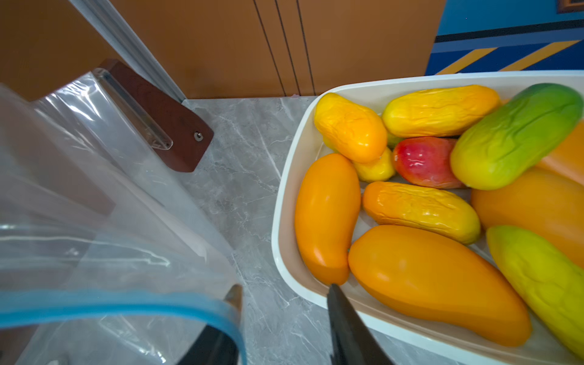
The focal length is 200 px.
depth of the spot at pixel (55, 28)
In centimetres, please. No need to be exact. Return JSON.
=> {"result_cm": 38}
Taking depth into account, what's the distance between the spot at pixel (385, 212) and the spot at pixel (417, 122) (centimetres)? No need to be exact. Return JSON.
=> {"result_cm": 10}
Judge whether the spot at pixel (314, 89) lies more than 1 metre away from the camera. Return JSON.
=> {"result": false}
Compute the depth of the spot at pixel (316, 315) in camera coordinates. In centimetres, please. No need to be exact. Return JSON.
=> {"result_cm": 25}
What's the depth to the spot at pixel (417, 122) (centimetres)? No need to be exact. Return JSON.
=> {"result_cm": 23}
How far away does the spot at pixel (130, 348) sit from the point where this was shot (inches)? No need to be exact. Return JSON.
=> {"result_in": 12}
